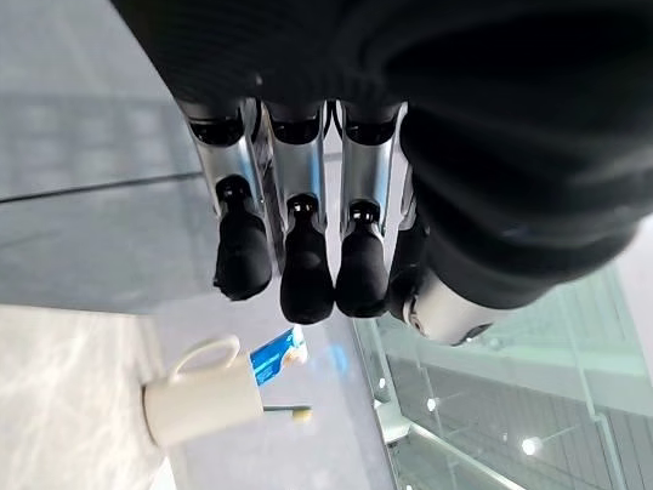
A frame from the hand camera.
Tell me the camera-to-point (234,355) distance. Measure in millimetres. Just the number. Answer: 495
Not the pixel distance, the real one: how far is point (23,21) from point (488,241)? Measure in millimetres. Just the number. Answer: 777
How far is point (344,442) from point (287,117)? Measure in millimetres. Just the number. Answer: 611
